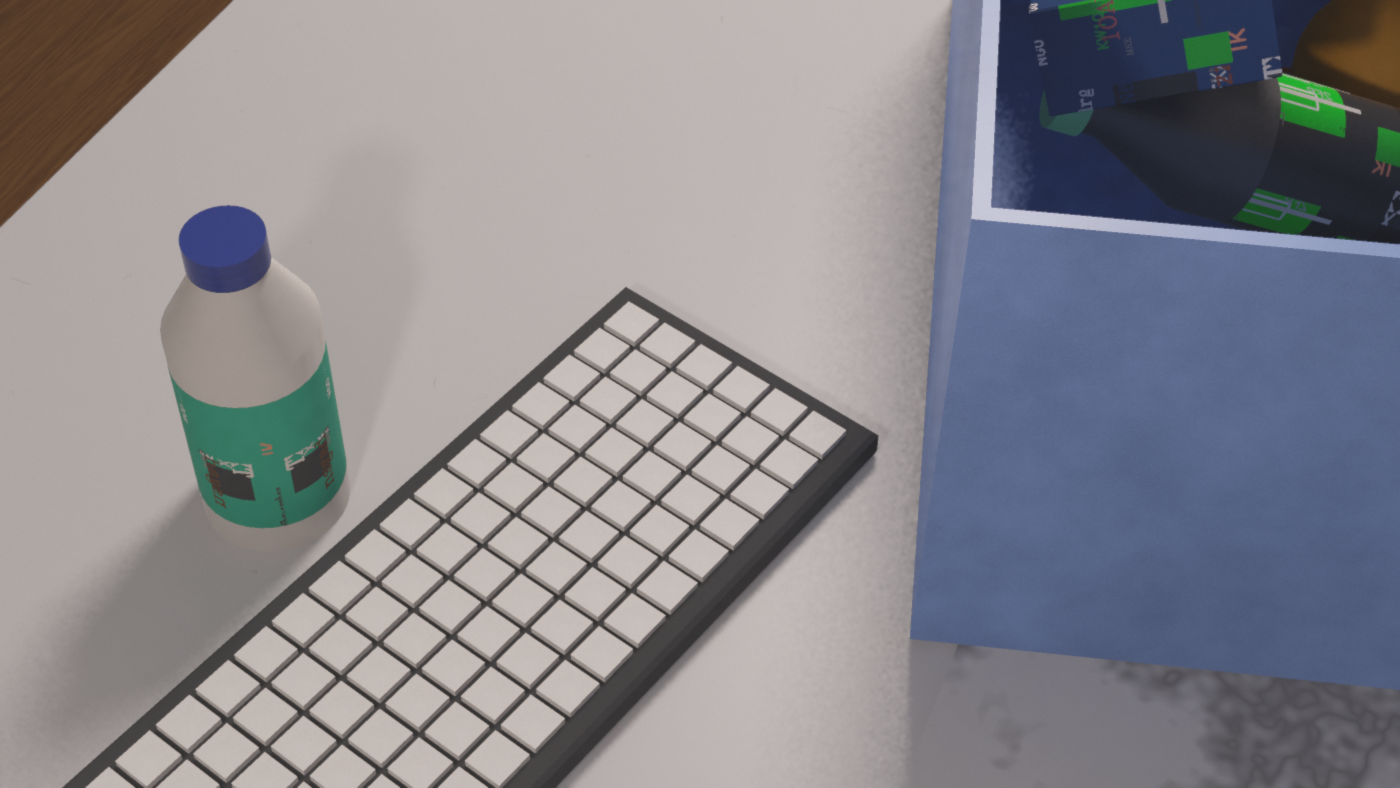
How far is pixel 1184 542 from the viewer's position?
0.765 m

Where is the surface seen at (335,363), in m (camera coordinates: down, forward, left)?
(-0.013, 0.916, 0.151)

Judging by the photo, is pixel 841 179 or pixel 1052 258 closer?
pixel 1052 258

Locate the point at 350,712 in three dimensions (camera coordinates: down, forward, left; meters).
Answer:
(0.113, 0.786, 0.124)

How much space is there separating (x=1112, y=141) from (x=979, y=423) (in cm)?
20.7

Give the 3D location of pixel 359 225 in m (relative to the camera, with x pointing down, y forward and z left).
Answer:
(-0.074, 0.969, 0.149)

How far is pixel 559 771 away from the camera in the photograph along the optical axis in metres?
0.779

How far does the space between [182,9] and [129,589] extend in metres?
1.293

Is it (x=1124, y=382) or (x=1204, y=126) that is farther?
(x=1204, y=126)

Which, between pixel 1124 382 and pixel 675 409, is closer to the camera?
pixel 1124 382

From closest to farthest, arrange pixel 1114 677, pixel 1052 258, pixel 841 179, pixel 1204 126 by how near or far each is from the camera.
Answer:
pixel 1052 258 < pixel 1114 677 < pixel 1204 126 < pixel 841 179

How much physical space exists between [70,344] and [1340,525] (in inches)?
20.20

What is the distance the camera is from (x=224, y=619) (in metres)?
0.832

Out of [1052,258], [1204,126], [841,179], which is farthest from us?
[841,179]

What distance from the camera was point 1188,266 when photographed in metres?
0.666

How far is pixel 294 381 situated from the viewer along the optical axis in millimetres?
790

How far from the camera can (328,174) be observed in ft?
3.248

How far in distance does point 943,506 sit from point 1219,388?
11.0 cm

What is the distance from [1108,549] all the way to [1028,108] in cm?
30.7

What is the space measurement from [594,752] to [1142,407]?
0.767ft

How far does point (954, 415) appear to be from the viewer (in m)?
0.729

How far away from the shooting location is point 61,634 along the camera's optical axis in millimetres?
826

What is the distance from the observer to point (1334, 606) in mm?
783
